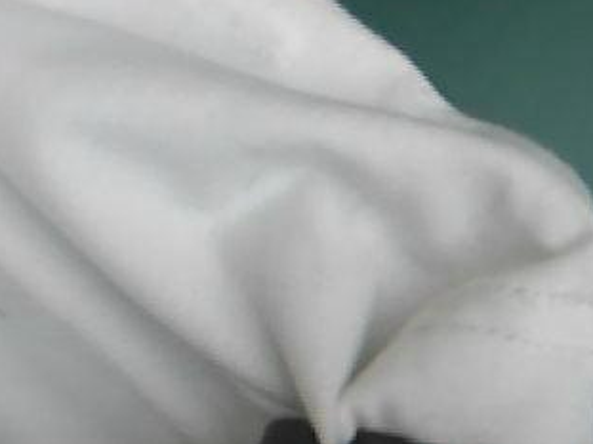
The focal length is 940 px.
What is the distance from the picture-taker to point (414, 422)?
126mm

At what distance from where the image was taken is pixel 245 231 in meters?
0.127

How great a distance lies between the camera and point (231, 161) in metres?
0.127

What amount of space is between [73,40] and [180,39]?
14 millimetres

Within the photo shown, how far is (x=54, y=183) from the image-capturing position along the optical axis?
123mm

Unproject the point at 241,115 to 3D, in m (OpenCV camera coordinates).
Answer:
(-0.007, -0.014, 0.127)

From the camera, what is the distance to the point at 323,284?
0.412 ft

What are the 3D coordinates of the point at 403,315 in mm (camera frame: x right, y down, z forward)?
(15, 13, 131)

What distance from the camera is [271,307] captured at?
12.6cm

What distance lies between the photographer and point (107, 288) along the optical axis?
0.132 metres

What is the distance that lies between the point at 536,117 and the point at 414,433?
5.2cm

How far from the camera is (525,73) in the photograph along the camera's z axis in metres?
0.144

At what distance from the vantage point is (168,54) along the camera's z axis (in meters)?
0.130

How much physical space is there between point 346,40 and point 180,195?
0.033 m

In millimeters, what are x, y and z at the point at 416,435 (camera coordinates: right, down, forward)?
(16, 29, 126)

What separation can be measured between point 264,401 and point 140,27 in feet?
0.179

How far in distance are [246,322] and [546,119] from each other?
0.056 m
